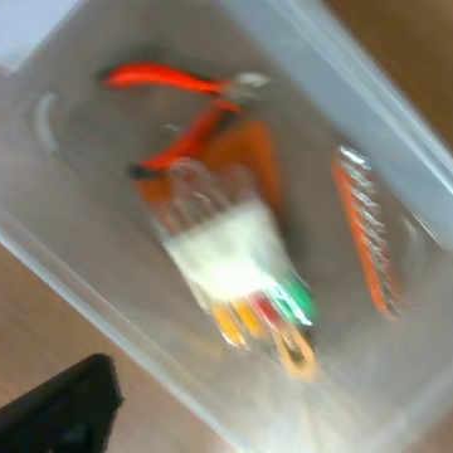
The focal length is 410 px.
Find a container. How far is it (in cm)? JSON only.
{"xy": [9, 126], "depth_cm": 28.3}
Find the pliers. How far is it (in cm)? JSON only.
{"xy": [135, 74], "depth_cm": 27.3}
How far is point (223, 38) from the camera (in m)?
0.284
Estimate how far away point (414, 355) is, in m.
0.326
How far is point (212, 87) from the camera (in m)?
0.283
